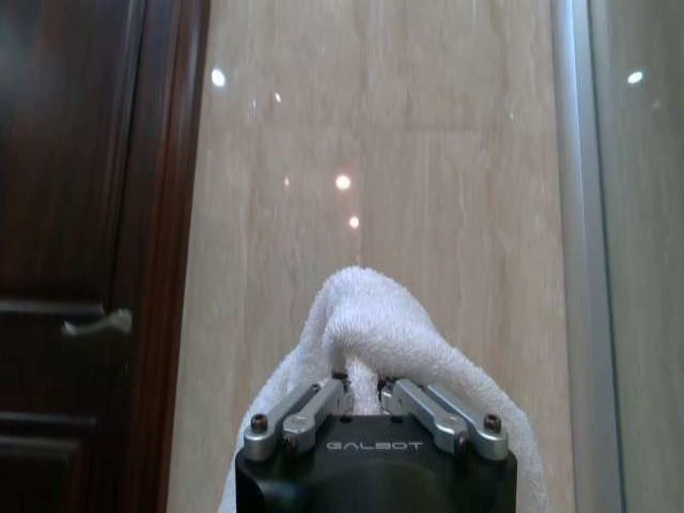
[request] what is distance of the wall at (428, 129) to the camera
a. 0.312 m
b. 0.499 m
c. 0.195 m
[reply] b
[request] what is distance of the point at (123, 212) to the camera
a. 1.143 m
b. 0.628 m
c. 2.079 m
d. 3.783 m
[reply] b
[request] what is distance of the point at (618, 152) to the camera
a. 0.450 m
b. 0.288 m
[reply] a
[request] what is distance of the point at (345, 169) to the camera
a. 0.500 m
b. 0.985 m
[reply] a
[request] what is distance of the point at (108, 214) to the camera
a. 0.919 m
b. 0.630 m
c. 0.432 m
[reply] b
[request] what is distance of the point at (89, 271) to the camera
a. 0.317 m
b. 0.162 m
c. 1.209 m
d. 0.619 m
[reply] d
